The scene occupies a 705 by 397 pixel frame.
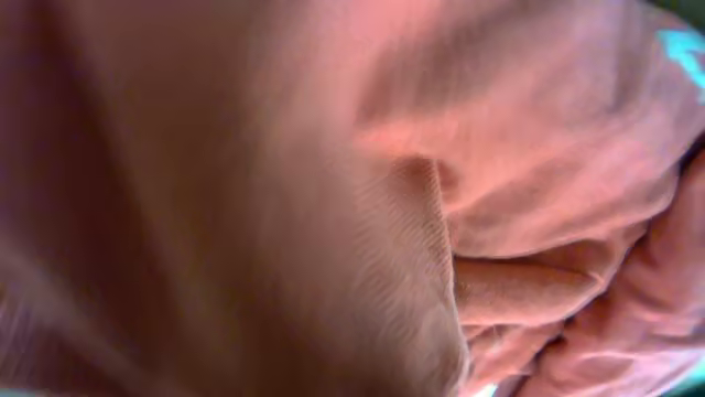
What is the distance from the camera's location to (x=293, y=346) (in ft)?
0.269

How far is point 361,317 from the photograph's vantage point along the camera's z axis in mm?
81

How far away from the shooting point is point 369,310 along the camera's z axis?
8.1 centimetres
